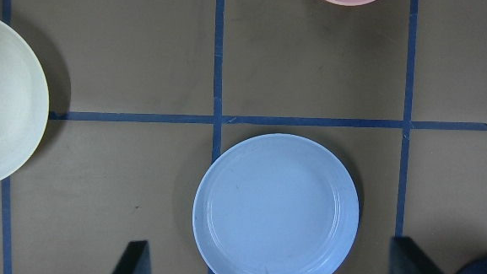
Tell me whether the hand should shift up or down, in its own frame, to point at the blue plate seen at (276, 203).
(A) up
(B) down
(B)
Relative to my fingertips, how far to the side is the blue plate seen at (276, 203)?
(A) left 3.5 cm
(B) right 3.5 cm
(B)
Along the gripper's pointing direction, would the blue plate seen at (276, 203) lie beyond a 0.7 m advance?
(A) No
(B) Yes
(A)
